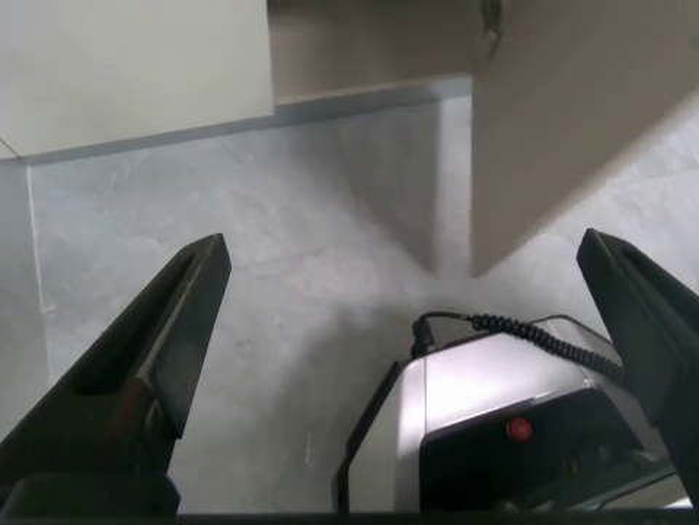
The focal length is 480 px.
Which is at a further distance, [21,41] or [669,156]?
[669,156]

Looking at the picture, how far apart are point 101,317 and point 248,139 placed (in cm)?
40.9

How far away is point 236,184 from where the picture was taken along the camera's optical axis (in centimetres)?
89.6

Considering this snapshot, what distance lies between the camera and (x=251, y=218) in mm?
880

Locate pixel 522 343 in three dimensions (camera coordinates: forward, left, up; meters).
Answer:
(0.596, -0.220, -0.103)

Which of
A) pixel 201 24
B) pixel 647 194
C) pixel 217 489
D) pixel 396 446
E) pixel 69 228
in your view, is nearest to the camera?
pixel 396 446

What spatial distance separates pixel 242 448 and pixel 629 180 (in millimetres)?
948

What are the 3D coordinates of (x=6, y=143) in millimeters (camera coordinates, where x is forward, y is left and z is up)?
(709, 496, 172)

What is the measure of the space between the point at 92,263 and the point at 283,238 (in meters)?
0.321

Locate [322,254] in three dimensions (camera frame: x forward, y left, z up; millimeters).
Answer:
(873, 49, 14)

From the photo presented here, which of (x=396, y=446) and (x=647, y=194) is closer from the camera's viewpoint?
(x=396, y=446)

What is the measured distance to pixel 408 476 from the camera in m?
0.526

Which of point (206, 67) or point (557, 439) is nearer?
point (557, 439)

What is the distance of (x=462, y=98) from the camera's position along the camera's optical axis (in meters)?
1.012

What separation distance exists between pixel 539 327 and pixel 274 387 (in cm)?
43.0

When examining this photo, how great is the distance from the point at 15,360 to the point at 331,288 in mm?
477

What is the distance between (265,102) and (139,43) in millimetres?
221

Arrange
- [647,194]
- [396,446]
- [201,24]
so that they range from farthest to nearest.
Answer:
1. [647,194]
2. [201,24]
3. [396,446]

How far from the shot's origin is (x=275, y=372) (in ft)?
2.612

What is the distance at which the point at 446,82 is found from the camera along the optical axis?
2.858 feet

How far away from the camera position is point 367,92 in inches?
33.33

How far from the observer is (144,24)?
0.587 meters

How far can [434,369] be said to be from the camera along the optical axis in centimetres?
57.1
